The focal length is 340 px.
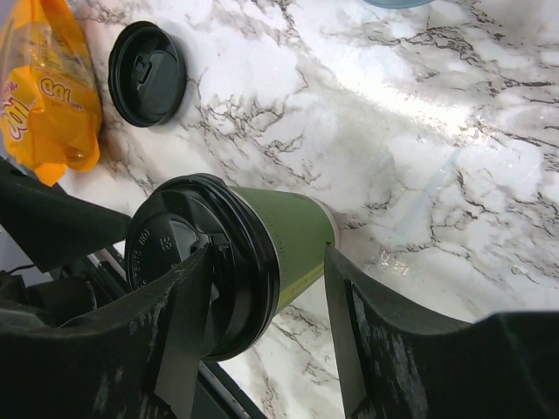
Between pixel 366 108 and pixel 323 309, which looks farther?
pixel 323 309

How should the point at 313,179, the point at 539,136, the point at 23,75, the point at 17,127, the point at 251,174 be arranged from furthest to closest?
the point at 17,127, the point at 23,75, the point at 251,174, the point at 313,179, the point at 539,136

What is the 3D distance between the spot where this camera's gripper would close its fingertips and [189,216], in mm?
39

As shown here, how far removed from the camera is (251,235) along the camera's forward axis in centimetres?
14.4

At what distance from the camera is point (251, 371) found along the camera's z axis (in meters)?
0.29

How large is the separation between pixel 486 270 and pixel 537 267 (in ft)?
0.08

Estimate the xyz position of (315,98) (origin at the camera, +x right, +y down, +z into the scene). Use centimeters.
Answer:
(2.4, -8.0, 24.3)

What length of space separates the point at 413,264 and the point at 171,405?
0.17 meters

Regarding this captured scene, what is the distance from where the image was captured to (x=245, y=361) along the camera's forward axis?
0.30 m

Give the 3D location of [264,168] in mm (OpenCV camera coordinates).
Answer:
(-14, -34, 271)

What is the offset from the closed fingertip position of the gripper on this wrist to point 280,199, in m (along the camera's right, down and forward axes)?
(0.005, -0.026, 0.043)

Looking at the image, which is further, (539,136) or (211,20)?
(211,20)

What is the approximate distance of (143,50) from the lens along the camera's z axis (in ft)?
1.07

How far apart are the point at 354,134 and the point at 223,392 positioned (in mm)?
264

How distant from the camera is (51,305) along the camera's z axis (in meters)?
0.36

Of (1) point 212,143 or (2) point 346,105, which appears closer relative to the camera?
(2) point 346,105

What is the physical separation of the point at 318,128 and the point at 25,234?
0.667 ft

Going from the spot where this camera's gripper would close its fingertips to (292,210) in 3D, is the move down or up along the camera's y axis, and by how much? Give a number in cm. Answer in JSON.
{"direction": "up", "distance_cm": 2.0}

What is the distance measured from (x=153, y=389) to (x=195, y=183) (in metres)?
0.09

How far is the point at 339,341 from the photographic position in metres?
0.12

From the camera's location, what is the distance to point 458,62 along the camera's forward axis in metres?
0.19

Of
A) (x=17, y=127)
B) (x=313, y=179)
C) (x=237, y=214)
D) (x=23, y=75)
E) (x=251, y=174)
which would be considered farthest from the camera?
(x=17, y=127)

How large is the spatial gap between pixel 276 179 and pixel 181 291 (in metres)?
0.17

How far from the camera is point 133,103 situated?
0.34 m

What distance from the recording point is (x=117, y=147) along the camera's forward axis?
1.235 feet

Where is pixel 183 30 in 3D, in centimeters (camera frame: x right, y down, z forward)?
(-8.9, -16.4, 30.8)

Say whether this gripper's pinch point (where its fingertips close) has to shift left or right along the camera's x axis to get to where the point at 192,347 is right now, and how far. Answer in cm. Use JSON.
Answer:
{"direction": "left", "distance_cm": 2.4}
